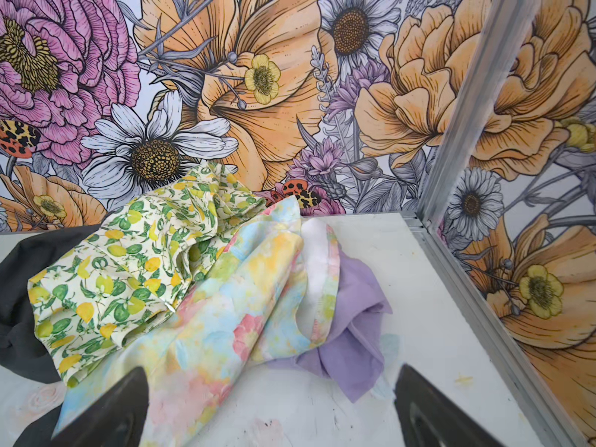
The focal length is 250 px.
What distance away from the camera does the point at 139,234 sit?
0.36m

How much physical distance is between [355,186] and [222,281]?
14.02 inches

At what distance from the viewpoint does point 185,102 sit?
1.387 ft

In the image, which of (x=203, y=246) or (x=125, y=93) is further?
(x=125, y=93)

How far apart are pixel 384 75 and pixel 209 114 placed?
0.986ft

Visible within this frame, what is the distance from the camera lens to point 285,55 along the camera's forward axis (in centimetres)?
40.2

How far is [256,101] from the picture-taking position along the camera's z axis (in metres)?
0.43

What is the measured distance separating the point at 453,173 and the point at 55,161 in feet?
2.56

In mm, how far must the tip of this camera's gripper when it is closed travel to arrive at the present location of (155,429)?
195

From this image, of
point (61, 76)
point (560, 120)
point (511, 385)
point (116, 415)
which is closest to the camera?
point (116, 415)

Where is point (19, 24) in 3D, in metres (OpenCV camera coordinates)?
(-0.410, -0.276, 0.339)

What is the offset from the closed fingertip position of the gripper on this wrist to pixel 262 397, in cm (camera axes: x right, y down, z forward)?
(-3.2, 13.9, 19.5)

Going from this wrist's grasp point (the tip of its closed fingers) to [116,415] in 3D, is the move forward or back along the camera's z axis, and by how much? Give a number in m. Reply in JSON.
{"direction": "back", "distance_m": 0.025}

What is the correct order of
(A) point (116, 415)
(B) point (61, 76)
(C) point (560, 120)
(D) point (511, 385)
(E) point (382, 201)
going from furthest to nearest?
1. (E) point (382, 201)
2. (B) point (61, 76)
3. (C) point (560, 120)
4. (D) point (511, 385)
5. (A) point (116, 415)

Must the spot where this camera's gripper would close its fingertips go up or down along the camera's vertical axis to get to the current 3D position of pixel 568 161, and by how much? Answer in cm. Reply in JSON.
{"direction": "up", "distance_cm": 12.3}

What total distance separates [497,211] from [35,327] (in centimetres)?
68.3

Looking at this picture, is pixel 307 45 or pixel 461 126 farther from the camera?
pixel 461 126

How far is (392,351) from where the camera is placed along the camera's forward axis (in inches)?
13.24

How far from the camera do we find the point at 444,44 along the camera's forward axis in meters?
0.42

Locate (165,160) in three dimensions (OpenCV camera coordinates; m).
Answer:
(-0.266, -0.116, 0.475)

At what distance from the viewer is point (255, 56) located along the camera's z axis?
39.8cm

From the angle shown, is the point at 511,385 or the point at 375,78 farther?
the point at 375,78

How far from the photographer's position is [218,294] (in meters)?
0.27

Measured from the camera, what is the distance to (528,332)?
0.39m

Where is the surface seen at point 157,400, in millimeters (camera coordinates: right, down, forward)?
(-128, 150, 206)

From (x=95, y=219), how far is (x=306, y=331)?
22.13 inches

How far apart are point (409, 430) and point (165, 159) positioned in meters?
0.53
